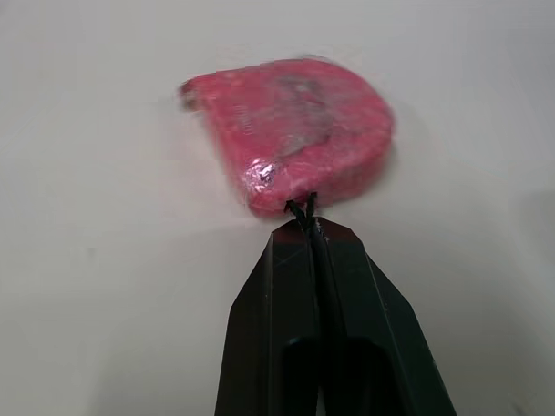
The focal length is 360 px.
Estimate the true distance between the tape measure located at (297, 131) and the spot at (188, 242).
4.4 cm.
Depth estimate for the spot at (352, 202), please.
10.4 cm.
From this vantage point, how far off is the tape measure located at (297, 131)?
10.4 cm.
Say which is more distant from the camera: the spot at (100, 385) or the spot at (366, 167).
The spot at (366, 167).
Less than 5 cm from the camera: is that where the spot at (188, 242) is?
No.
From the camera, how far is the spot at (426, 177)?
11.2 cm.
